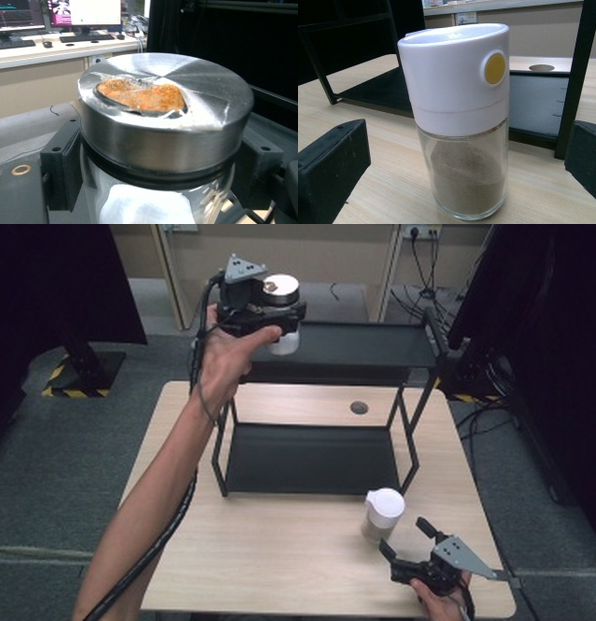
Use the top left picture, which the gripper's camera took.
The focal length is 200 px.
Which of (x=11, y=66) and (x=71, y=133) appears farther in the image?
(x=11, y=66)

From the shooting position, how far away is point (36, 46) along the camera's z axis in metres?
1.528

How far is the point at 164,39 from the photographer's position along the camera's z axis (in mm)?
1219

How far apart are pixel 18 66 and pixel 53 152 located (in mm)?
1457

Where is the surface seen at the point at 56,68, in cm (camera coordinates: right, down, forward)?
(-65.7, -30.7, 137.8)

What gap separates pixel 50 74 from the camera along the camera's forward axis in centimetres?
137.3

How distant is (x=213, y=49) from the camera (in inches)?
46.64

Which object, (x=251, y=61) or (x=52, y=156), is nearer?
(x=52, y=156)

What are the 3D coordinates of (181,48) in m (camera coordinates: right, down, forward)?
(0.201, -0.406, 1.304)

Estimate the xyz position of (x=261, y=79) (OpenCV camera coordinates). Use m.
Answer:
(0.546, -0.157, 1.032)

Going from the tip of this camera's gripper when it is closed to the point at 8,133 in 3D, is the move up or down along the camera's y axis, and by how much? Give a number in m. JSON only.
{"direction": "down", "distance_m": 0.187}

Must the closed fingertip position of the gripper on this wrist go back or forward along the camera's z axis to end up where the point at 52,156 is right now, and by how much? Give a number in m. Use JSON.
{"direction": "back", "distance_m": 0.044}

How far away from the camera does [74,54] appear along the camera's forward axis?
139.9cm

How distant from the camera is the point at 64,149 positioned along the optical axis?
7.2cm

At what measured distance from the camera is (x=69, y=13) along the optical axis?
68.51 inches

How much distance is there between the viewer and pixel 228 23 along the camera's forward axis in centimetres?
108.2

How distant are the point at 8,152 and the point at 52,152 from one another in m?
1.800

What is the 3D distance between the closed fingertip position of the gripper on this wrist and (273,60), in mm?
1058

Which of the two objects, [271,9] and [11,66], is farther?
[11,66]

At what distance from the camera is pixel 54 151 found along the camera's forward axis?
69 mm

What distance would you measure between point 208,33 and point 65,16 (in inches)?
50.67

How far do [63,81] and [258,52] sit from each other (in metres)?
1.240

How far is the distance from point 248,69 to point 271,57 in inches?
4.55

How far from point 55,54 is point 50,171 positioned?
4.854 feet

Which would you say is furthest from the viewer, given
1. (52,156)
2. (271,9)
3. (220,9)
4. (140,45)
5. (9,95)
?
(140,45)

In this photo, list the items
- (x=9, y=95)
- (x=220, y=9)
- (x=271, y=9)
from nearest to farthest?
1. (x=271, y=9)
2. (x=220, y=9)
3. (x=9, y=95)

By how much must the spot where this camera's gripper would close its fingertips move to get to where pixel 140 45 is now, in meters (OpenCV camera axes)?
(-0.077, -0.558, 1.558)
